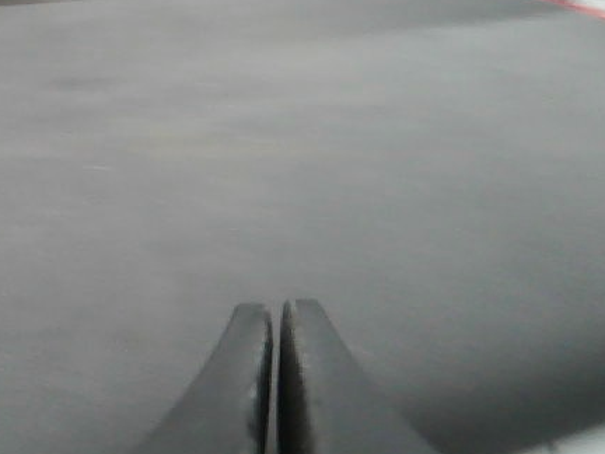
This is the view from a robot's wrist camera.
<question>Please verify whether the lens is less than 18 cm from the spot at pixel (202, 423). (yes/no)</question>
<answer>Yes</answer>
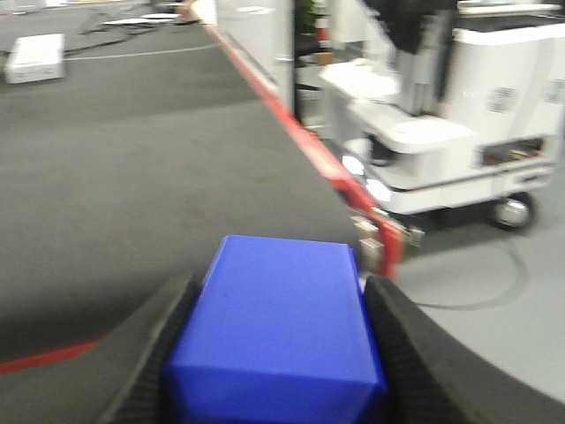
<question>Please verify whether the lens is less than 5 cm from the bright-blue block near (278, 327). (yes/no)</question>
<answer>No</answer>
